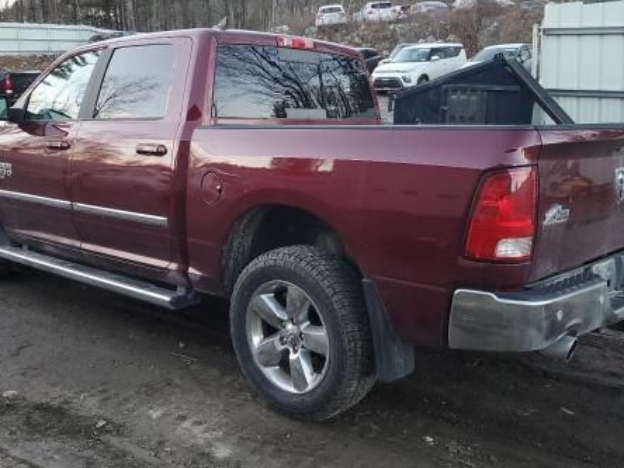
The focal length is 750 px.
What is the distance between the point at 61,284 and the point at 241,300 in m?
2.81

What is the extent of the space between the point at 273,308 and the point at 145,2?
6762 cm

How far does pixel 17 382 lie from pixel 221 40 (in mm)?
2224

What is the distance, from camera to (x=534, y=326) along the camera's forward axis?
2.88 meters

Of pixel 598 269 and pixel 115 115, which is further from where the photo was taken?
pixel 115 115

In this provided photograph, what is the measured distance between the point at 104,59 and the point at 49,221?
1.16 metres

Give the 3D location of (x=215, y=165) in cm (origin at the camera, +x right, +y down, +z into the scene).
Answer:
(-50, -35, 382)

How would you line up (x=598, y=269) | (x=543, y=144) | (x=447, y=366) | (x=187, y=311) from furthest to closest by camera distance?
(x=187, y=311) → (x=447, y=366) → (x=598, y=269) → (x=543, y=144)

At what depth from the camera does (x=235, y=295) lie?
3.78m

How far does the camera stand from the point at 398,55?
25.7m

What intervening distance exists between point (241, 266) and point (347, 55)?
1793 mm

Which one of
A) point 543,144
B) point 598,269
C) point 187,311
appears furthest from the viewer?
point 187,311

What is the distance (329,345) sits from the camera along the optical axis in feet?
11.2

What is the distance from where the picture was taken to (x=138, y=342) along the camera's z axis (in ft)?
15.4

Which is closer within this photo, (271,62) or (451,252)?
(451,252)

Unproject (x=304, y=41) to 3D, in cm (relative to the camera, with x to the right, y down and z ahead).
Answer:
(-5, -119, 461)

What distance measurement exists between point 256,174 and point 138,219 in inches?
39.1

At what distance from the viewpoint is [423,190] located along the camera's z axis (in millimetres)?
2991

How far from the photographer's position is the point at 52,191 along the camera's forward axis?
4.89m

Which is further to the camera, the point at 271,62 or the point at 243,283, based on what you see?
the point at 271,62

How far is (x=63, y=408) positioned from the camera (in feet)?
12.4

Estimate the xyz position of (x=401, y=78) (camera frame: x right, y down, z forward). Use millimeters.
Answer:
(2859, -5018, 24162)

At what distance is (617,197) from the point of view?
341 cm
